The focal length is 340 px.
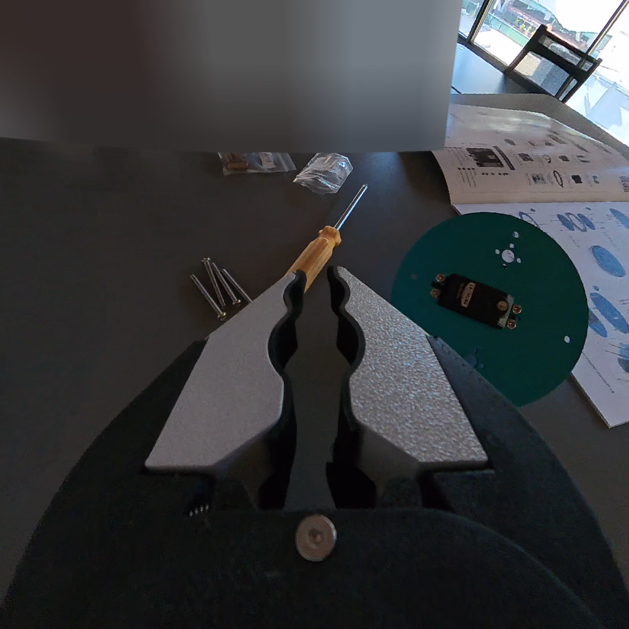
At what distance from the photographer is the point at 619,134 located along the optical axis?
8.817 feet

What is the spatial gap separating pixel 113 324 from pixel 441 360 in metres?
0.172

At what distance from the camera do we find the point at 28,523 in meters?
0.135

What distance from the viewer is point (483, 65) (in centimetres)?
199.2

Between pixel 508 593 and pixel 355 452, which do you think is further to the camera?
pixel 355 452

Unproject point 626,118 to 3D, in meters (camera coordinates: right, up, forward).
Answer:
(2.536, 1.597, 2.623)

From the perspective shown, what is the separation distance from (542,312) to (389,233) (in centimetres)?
12.3

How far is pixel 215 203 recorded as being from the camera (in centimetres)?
25.1

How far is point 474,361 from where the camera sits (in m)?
0.200

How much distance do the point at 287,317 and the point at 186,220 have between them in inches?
6.67

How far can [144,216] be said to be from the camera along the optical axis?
0.760ft

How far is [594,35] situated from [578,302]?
3960mm

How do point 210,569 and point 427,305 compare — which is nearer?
point 210,569

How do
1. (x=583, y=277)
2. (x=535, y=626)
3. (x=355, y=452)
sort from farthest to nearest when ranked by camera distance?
1. (x=583, y=277)
2. (x=355, y=452)
3. (x=535, y=626)

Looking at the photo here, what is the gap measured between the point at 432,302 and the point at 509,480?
0.151 metres

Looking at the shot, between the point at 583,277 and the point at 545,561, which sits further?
the point at 583,277

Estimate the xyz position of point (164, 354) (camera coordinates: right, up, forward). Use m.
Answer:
(-0.079, -0.021, 0.182)

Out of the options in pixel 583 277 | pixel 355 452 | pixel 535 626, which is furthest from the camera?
pixel 583 277

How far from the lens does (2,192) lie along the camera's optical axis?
21.9 cm

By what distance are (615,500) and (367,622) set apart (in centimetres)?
22.1

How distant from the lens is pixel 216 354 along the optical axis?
91mm

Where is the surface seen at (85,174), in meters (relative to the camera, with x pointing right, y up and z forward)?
(-0.164, 0.102, 0.242)

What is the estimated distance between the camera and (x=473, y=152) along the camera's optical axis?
13.61 inches
